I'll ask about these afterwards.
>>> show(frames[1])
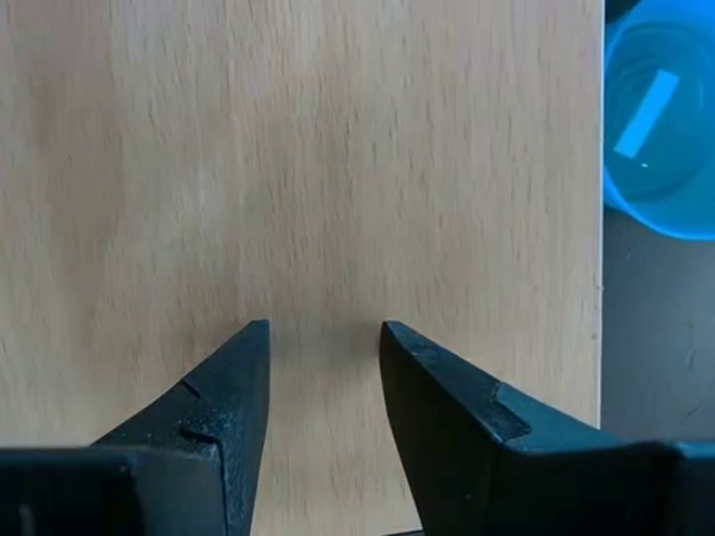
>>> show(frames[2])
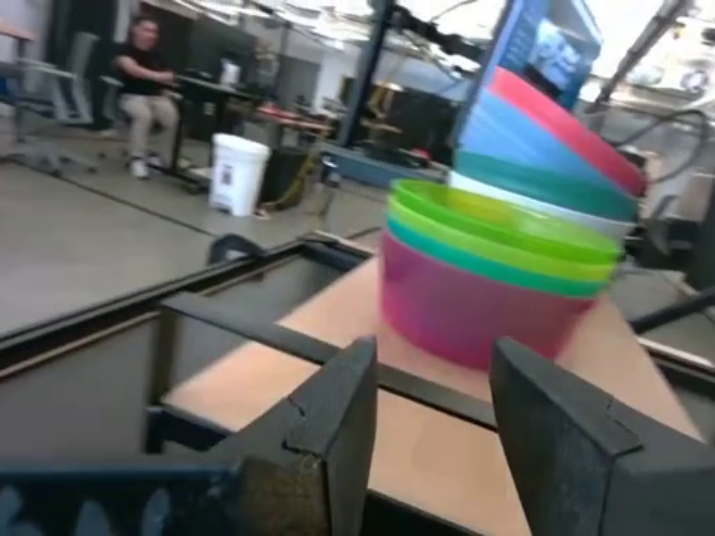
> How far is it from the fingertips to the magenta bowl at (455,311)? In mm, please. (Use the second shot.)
That's about 108 mm.
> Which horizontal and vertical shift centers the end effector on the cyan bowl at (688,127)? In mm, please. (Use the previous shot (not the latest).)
196 mm right and 37 mm up.
